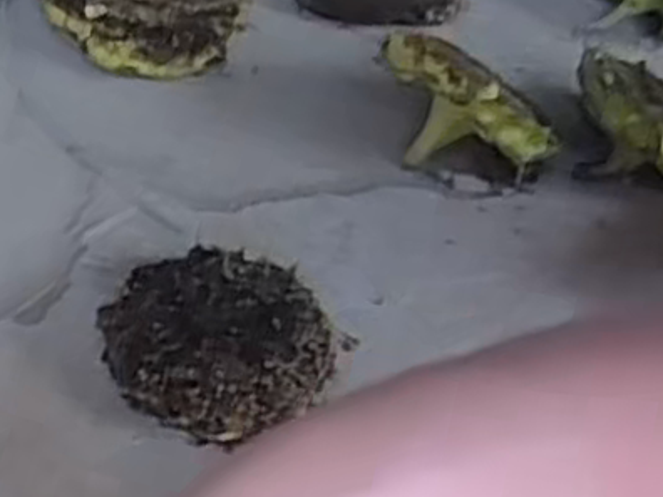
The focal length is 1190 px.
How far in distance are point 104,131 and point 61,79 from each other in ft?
0.257

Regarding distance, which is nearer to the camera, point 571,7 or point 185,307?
point 185,307

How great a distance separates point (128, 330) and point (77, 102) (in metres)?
0.319

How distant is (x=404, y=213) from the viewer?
96.2cm

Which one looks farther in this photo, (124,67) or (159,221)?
(124,67)

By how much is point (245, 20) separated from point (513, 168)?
0.952 feet

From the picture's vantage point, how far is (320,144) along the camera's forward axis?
104.3cm

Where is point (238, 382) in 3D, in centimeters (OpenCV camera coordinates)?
(-5.9, 8.5, 75.6)

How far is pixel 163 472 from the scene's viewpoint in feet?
2.469

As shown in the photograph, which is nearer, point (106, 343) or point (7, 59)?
point (106, 343)

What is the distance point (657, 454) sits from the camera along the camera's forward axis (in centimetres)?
27.9

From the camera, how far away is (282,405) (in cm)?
76.8

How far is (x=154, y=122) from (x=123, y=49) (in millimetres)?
75

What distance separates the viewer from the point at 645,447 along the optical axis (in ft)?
0.916

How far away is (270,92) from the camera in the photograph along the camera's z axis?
43.02 inches

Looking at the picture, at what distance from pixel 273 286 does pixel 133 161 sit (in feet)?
0.712

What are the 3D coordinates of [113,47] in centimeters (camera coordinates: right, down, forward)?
(-19.1, -17.7, 102.5)

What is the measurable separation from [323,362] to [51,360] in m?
0.187

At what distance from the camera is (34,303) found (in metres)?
0.839

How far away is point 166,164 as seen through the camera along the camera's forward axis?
978 millimetres

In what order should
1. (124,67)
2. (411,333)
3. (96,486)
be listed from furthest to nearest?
1. (124,67)
2. (411,333)
3. (96,486)

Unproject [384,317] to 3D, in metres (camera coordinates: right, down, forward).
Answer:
(0.037, 0.049, 0.874)

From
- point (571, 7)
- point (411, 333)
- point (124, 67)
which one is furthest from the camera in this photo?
point (571, 7)
